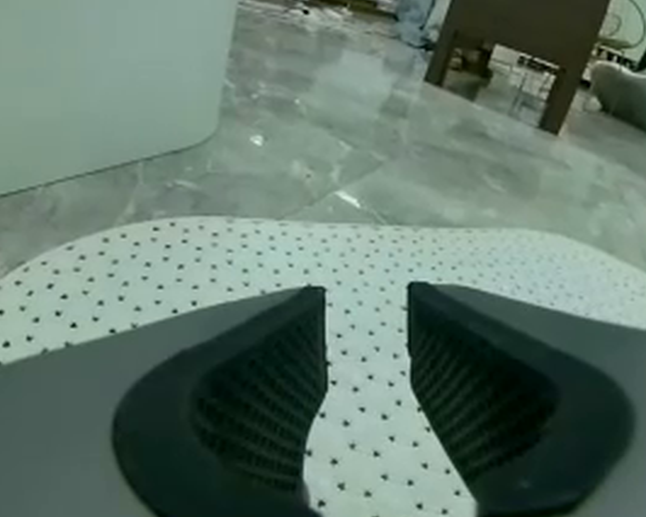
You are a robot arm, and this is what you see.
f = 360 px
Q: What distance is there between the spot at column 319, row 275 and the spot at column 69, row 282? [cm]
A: It's about 17.8 cm.
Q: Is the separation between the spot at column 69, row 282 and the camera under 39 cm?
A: yep
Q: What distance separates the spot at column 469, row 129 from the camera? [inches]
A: That's 29.3 in.
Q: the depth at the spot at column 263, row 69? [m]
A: Its depth is about 0.719 m.
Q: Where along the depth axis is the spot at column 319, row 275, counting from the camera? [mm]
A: It's roughly 301 mm from the lens.
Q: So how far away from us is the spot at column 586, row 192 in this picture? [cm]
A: The depth is 59.8 cm.
